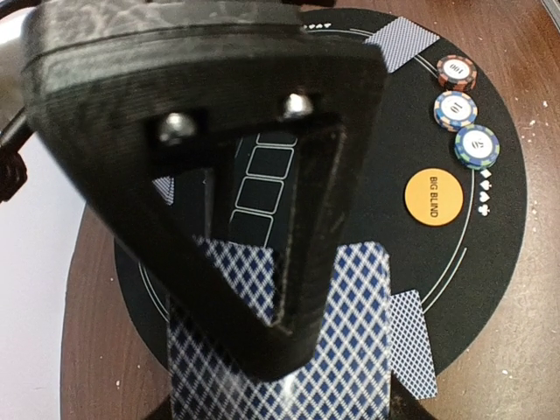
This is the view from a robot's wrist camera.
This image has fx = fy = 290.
Need depth of the deck at <350, 350> from the camera. A rough figure will do. Tell me briefly.
From the viewpoint of this photo, the deck at <350, 350> is 7 cm away.
Between pixel <270, 149> and the deck at <350, 350>, what's the distance? A rough figure will do. Tell me briefly.
The deck at <350, 350> lies at a distance from pixel <270, 149> of about 25 cm.
Quick one: pixel <120, 353> or pixel <534, 108>, which is farther out from the camera? Tell me briefly.
From the camera's viewpoint, the farther of pixel <534, 108> and pixel <120, 353> is pixel <120, 353>.
